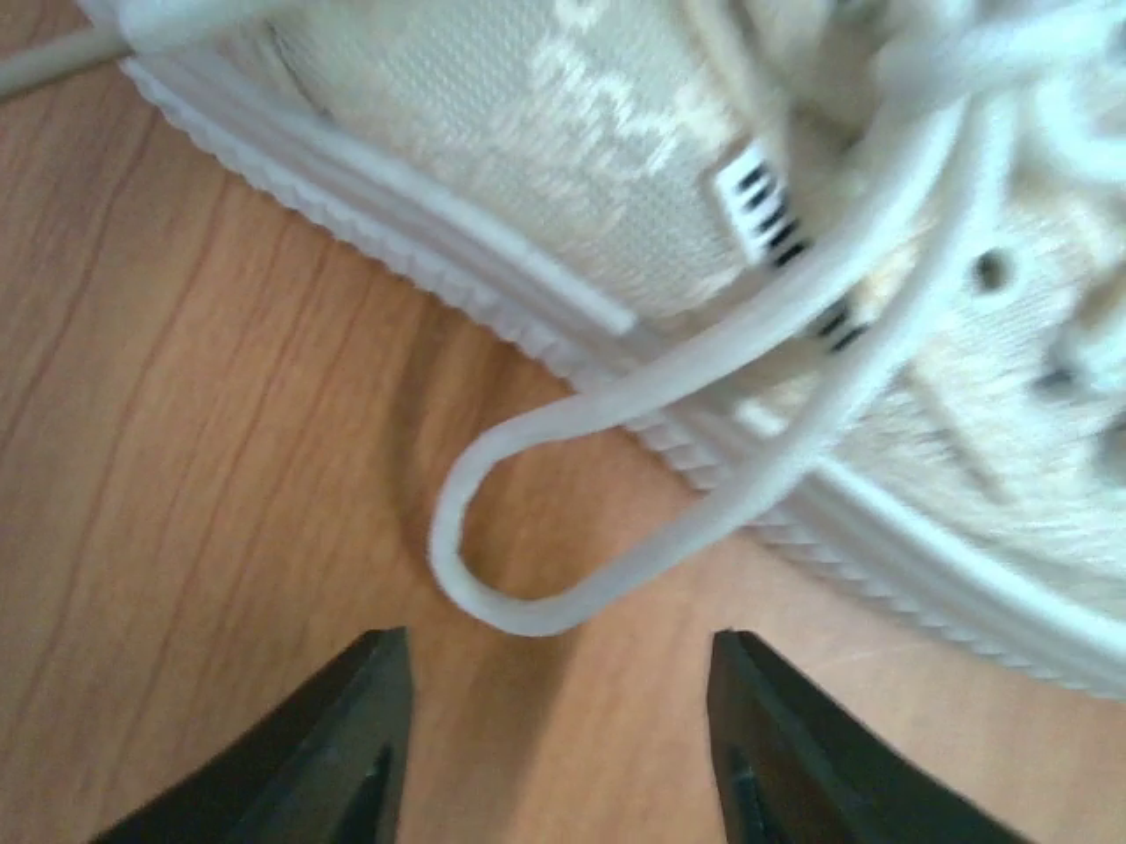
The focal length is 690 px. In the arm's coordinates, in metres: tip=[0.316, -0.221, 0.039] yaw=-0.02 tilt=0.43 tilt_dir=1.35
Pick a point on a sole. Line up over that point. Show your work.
Sole: pixel (528, 317)
Where the gripper would land: (548, 619)
Gap right in the image ≈ -0.004 m
Gap up in the image ≈ 0.050 m
Image right, in the arm's axes = (cos(yaw), sin(yaw)) = (cos(-0.02), sin(-0.02)) = (1.000, -0.020)
Image up, in the arm's axes = (-sin(yaw), cos(yaw)) = (0.020, 1.000)
Move = gap right * image right + gap up * image up = -0.004 * (1.000, -0.020) + 0.050 * (0.020, 1.000) = (-0.003, 0.050) m
Goal = tip + move = (0.316, -0.221) + (-0.003, 0.050) = (0.313, -0.171) m
Distance to move = sqrt((-0.003)^2 + 0.050^2) = 0.050 m
Lined up before moving (within 0.02 m)? 0.050 >= 0.02, so no
